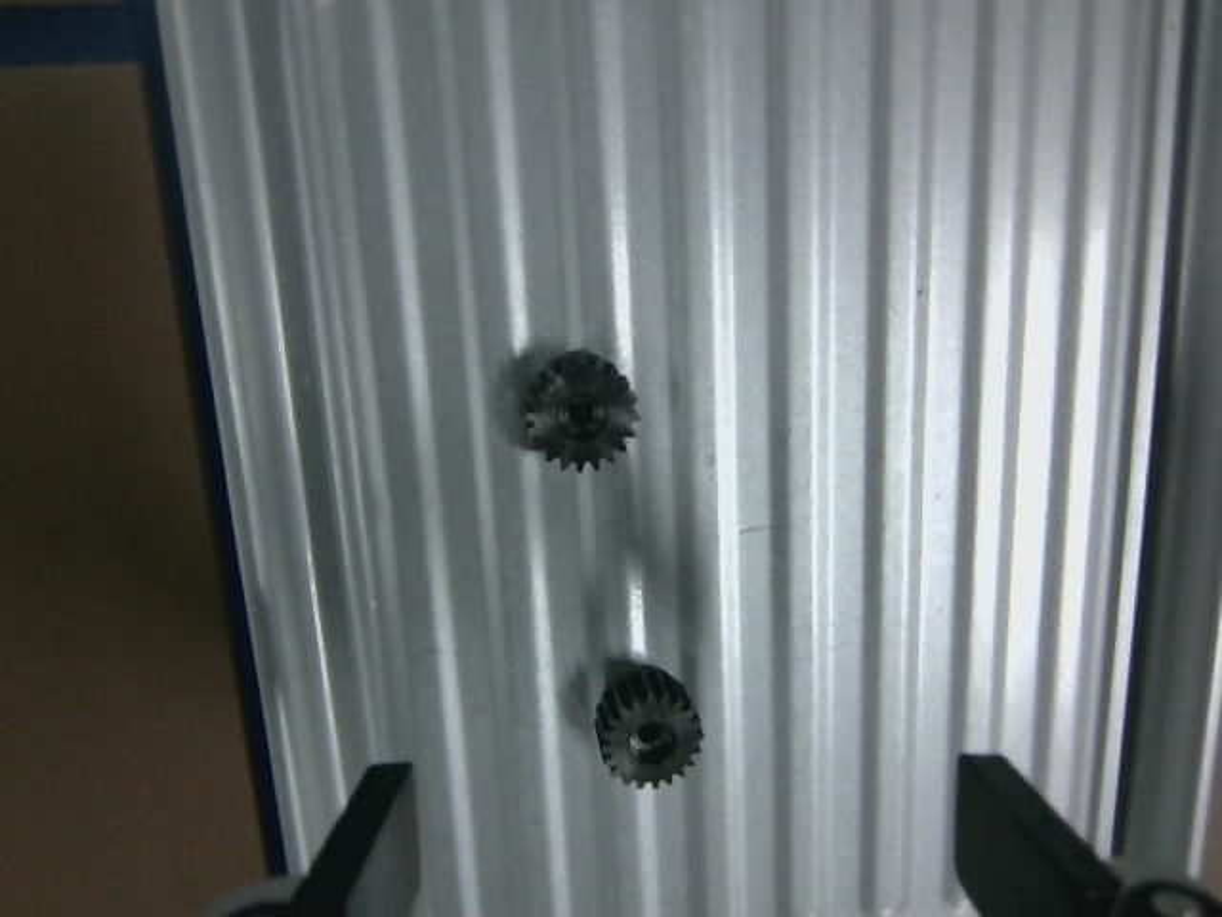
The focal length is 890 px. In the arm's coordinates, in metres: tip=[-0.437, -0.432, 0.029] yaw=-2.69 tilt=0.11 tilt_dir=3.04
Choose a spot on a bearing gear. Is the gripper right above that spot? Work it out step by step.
Bearing gear: pixel (646, 721)
Spot straight below the gripper: (661, 717)
Error right in the picture ≈ -0.004 m
Error up in the picture ≈ 0.000 m
Picture right, in the arm's axes = (cos(yaw), sin(yaw)) = (cos(-2.69), sin(-2.69)) = (-0.900, -0.436)
Picture up, in the arm's axes = (-sin(yaw), cos(yaw)) = (0.436, -0.900)
Move = error right · picture right + error up · picture up = -0.004 · (-0.900, -0.436) + 0.000 · (0.436, -0.900) = (0.004, 0.002) m
Target = tip + move = (-0.437, -0.432) + (0.004, 0.002) = (-0.433, -0.430) m
Length of the move = √(0.004² + 0.002²) = 0.004 m
Lined up (within 0.02 m)? 0.004 < 0.02, so yes
